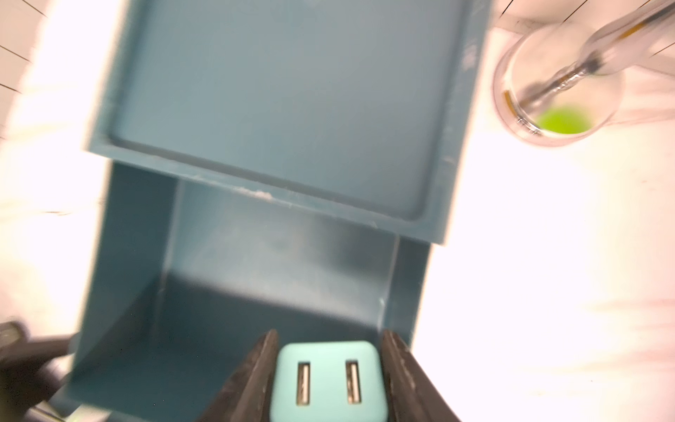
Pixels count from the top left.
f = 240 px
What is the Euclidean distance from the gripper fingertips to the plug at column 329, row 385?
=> 2.3 cm
